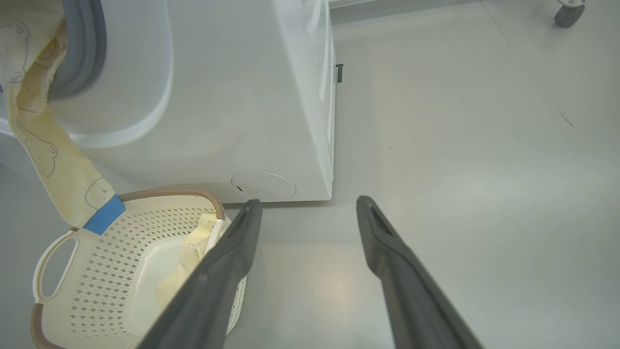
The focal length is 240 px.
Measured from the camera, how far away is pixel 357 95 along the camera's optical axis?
0.58 m

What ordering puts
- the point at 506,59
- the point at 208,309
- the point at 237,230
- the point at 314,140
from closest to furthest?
the point at 208,309 < the point at 237,230 < the point at 314,140 < the point at 506,59

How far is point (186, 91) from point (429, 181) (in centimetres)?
40.0

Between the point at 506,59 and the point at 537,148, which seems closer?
the point at 537,148

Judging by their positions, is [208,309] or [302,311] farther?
[302,311]

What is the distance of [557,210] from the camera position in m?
0.34

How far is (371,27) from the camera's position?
715 millimetres

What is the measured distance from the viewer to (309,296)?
0.37m

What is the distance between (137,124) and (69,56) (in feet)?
0.32

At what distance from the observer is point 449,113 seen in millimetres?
497

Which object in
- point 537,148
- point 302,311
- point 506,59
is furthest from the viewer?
point 506,59

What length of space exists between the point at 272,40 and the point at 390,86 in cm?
46.6

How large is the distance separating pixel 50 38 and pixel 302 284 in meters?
0.43

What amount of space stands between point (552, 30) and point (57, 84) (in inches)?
38.42

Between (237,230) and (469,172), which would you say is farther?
(469,172)

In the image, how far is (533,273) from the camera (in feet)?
1.01

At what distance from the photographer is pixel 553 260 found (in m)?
0.31

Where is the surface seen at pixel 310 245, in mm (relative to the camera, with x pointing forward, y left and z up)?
(409, -2, -128)

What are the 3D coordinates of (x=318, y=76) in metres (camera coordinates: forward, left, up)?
(0.320, -0.012, 0.128)

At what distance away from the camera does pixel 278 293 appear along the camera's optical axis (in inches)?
15.01

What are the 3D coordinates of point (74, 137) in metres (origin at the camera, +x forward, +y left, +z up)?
(0.338, 0.348, 0.050)

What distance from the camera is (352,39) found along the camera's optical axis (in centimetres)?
70.2

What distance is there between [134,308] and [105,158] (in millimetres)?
288
